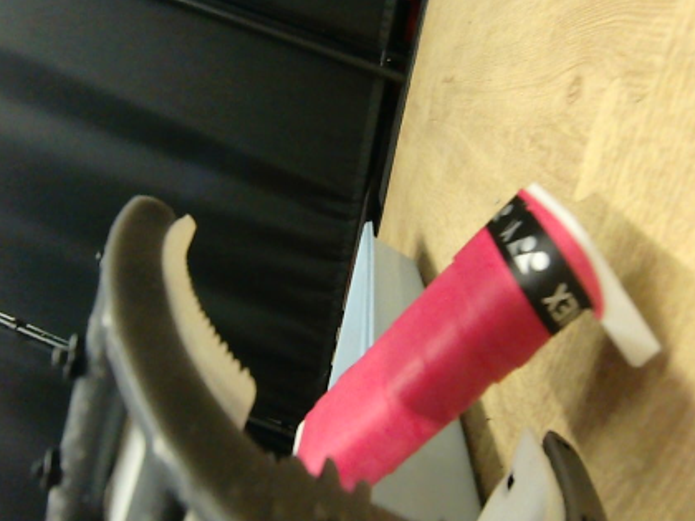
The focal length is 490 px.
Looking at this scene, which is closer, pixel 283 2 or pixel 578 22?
pixel 578 22

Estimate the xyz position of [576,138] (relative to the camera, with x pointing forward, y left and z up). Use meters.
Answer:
(0.146, -0.069, 0.037)

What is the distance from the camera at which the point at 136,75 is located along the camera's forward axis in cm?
60.6

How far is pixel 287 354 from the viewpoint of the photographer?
2.349 ft

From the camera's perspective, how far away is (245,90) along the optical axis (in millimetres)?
622

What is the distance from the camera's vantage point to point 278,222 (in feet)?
2.215

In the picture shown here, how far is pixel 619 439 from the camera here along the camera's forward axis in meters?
0.109

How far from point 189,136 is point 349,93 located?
226 mm

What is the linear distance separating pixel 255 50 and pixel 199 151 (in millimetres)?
156

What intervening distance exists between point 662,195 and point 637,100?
2.9 centimetres

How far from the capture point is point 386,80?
0.631 metres

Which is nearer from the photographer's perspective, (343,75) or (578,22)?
(578,22)

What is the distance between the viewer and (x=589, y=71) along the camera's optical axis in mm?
144

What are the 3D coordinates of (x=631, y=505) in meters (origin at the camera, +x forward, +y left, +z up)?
(0.103, -0.056, -0.049)

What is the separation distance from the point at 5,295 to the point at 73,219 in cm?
15.5

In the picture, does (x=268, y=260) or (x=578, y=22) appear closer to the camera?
(x=578, y=22)

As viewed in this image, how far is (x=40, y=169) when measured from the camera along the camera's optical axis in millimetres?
631
